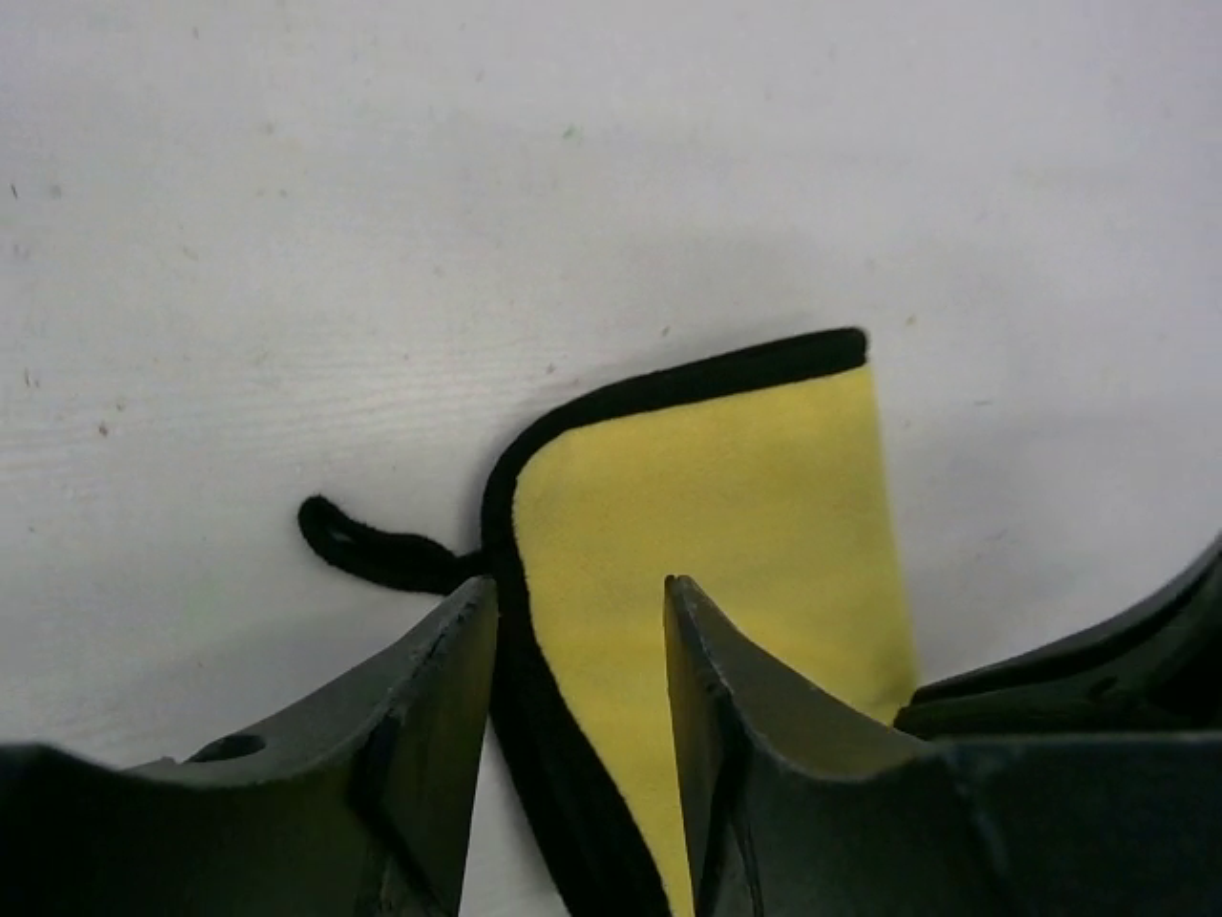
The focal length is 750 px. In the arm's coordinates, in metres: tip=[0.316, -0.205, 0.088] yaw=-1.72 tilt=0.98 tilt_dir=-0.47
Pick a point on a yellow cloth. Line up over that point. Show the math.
Yellow cloth: at (753, 491)
Where the gripper would land: (485, 566)
Gap right in the image ~ 0.086 m
Gap up in the image ~ 0.022 m
Image right, in the arm's axes = (cos(yaw), sin(yaw)) = (cos(-1.72), sin(-1.72)) = (-0.149, -0.989)
Image up, in the arm's axes = (-sin(yaw), cos(yaw)) = (0.989, -0.149)
Move = gap right * image right + gap up * image up = 0.086 * (-0.149, -0.989) + 0.022 * (0.989, -0.149) = (0.009, -0.088) m
Goal = tip + move = (0.316, -0.205) + (0.009, -0.088) = (0.325, -0.293) m
Length of the move = sqrt(0.009**2 + (-0.088)**2) = 0.088 m
Already lined up (within 0.02 m)? 0.088 >= 0.02, so no
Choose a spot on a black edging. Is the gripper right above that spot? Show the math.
Black edging: at (596, 854)
Where the gripper would land: (485, 566)
Gap right in the image ~ 0.033 m
Gap up in the image ~ -0.084 m
Image right, in the arm's axes = (cos(yaw), sin(yaw)) = (cos(-1.72), sin(-1.72)) = (-0.149, -0.989)
Image up, in the arm's axes = (-sin(yaw), cos(yaw)) = (0.989, -0.149)
Move = gap right * image right + gap up * image up = 0.033 * (-0.149, -0.989) + (-0.084) * (0.989, -0.149) = (-0.088, -0.020) m
Goal = tip + move = (0.316, -0.205) + (-0.088, -0.020) = (0.228, -0.225) m
Length of the move = sqrt((-0.088)**2 + (-0.020)**2) = 0.090 m
Lined up (within 0.02 m)? 0.090 >= 0.02, so no
